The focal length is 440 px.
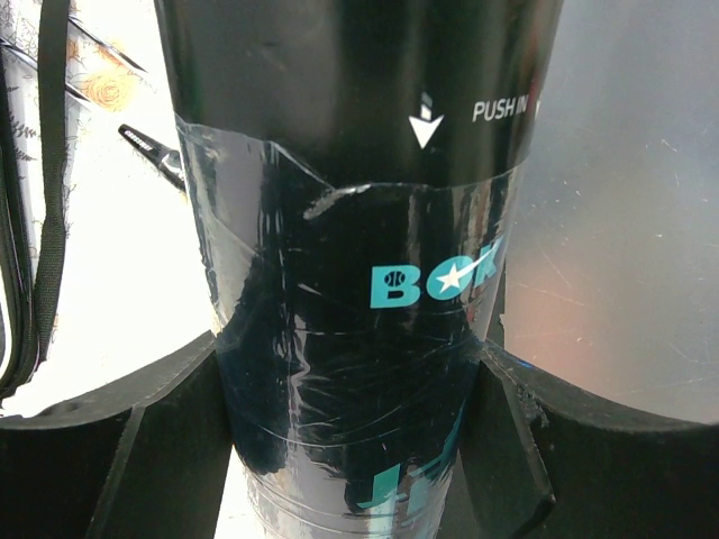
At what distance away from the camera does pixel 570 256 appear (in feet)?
1.319

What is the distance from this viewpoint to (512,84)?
2.37 inches

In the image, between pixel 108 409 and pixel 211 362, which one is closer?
pixel 108 409

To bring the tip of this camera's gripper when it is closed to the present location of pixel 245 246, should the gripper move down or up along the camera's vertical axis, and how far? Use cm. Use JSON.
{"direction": "up", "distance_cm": 2.2}

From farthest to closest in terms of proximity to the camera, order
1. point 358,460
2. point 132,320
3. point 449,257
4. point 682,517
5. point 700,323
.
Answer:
point 700,323 > point 132,320 > point 358,460 > point 449,257 > point 682,517

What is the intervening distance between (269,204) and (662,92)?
555 millimetres

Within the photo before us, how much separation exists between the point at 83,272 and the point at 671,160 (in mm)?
556

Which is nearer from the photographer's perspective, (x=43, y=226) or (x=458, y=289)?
(x=458, y=289)

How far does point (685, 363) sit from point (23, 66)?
63.1 cm

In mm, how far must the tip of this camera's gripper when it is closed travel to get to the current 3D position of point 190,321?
228

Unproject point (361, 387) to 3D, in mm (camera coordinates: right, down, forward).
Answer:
(2, 21, 81)

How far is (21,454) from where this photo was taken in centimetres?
4.7

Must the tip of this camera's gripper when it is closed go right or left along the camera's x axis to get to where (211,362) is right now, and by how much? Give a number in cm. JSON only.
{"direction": "left", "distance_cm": 3.2}

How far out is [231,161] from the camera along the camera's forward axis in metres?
0.065

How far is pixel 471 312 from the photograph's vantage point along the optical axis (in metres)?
0.081

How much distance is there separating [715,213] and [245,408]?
0.525 m

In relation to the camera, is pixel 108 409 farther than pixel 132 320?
No

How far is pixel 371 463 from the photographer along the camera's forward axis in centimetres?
9.3

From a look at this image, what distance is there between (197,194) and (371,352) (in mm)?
41

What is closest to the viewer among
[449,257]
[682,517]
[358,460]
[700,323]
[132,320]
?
[682,517]

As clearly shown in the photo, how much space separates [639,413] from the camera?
7.2 cm

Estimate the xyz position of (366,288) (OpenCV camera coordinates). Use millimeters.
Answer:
(3, 2, 69)

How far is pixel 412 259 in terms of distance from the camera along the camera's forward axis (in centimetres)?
6.7

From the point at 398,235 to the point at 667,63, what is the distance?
57.3cm

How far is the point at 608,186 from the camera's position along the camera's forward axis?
42.5 centimetres

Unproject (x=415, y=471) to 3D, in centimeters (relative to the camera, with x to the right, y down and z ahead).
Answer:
(1.5, 4.5, 9.9)

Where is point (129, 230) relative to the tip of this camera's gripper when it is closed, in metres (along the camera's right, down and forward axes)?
(-0.174, -0.052, 0.199)
